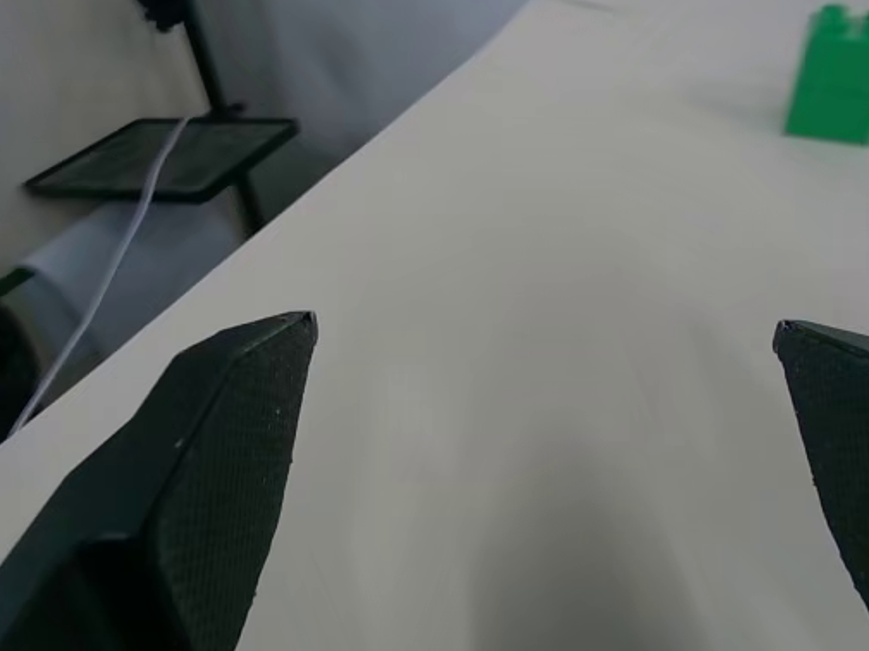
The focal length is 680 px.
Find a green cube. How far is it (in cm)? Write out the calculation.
Position in the image: (852, 55)
Endpoints: (832, 139), (861, 18)
Size in pixels = √((861 - 832)² + (139 - 18)²) = 124 px
Physical size ≈ 4.4 cm
Depth = focal length × physical size / size in pixels = 680 × 4.4 / 124 = 24.1 cm
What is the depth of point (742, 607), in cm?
11.8
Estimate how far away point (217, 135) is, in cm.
84.6
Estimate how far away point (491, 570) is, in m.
0.128
